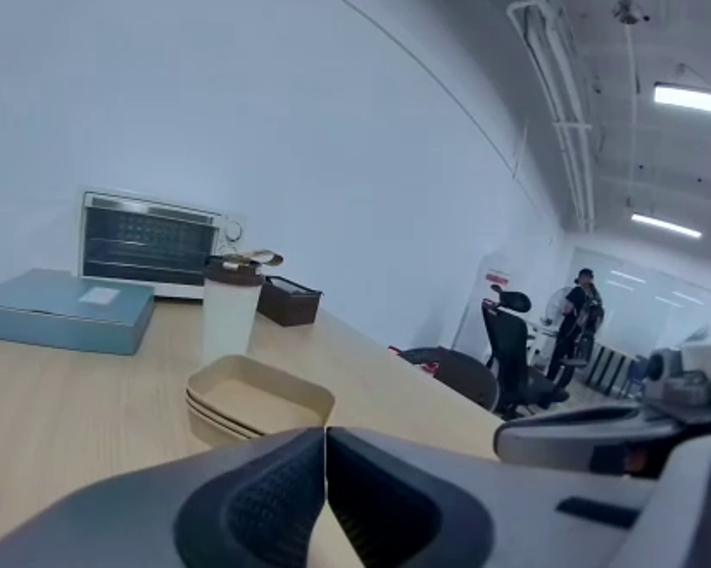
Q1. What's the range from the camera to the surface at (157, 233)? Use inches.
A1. 20.2

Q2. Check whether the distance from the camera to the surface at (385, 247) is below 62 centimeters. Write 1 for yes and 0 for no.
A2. 0

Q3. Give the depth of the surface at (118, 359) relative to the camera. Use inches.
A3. 11.7

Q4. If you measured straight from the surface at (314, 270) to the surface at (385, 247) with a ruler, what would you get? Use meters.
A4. 0.463

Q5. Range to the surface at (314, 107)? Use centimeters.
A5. 96.3

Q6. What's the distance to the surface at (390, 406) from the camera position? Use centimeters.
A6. 43.5

